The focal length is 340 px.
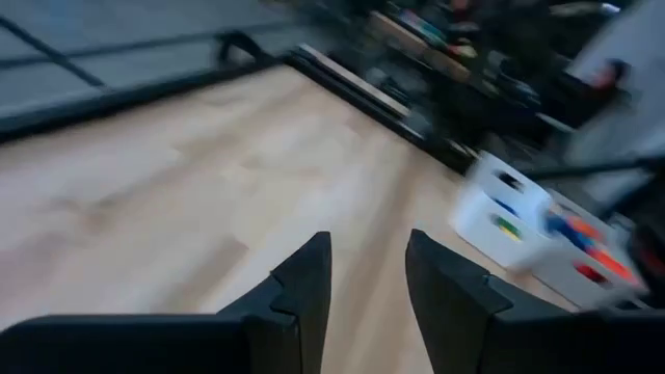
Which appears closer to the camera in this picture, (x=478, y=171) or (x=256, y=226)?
(x=256, y=226)

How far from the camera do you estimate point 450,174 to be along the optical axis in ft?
2.29

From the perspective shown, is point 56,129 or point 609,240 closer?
point 56,129

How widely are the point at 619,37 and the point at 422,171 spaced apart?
3965 millimetres

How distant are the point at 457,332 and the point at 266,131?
0.47 metres

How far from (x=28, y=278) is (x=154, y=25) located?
304.5 centimetres

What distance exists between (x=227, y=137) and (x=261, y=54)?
0.26m

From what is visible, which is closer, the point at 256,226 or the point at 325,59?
the point at 256,226

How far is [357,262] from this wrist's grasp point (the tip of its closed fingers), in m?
0.29

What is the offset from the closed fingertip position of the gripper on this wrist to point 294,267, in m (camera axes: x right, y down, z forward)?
(-0.020, -0.001, -0.031)

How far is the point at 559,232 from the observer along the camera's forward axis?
0.54 meters

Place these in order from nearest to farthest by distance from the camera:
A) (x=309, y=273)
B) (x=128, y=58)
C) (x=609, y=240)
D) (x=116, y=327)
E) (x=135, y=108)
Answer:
(x=116, y=327) → (x=309, y=273) → (x=135, y=108) → (x=609, y=240) → (x=128, y=58)

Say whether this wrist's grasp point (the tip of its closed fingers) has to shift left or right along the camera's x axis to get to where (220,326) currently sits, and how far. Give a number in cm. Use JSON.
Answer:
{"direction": "left", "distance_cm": 2.2}

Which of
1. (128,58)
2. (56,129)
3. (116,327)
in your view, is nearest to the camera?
(116,327)

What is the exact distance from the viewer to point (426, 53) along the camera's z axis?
6.412ft

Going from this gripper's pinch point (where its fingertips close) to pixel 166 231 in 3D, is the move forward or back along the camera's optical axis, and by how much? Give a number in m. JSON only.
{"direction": "forward", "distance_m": 0.200}

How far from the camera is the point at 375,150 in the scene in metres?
0.63

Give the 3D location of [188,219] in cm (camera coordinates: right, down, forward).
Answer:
(-14.4, 2.9, 32.9)

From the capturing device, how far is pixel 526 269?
54.4 centimetres

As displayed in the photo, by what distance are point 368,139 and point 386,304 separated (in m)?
0.36

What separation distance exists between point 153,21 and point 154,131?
292.1 cm

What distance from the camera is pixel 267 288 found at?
6.8 cm

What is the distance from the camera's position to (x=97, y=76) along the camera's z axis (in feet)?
6.10

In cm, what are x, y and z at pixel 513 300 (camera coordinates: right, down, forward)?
(3.3, 2.0, 6.2)

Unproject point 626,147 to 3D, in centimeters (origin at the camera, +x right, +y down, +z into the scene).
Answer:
(277.8, -41.7, 318.2)

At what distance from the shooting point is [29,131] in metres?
0.31

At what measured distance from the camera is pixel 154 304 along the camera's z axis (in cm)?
25.8
